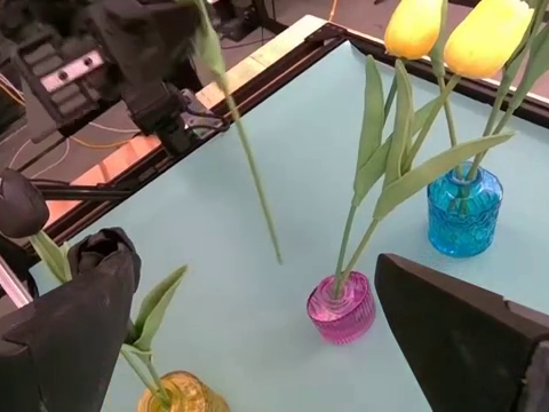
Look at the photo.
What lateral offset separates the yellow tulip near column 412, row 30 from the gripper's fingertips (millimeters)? Looks like 116 mm to the right.
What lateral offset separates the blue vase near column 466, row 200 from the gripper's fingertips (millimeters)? Looks like 215 mm to the right.
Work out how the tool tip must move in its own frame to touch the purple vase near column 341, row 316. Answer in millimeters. The gripper should go 97 mm to the right, 164 mm down and 197 mm forward.
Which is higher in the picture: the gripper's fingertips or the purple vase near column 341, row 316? In the picture, the gripper's fingertips appear higher than the purple vase near column 341, row 316.
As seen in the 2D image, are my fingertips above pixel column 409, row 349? Yes.
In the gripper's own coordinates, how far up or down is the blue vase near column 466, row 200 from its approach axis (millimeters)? The up/down move of the end effector in its own frame that lines it up with the blue vase near column 466, row 200 is 61 mm down.
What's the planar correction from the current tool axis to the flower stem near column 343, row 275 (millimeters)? The alignment correction needed for the flower stem near column 343, row 275 in the gripper's own frame is 98 mm to the right and 126 mm down.
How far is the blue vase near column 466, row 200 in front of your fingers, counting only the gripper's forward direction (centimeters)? The blue vase near column 466, row 200: 23.4 cm.
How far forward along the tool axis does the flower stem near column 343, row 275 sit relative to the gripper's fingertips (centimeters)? That'd be 20.8 cm.
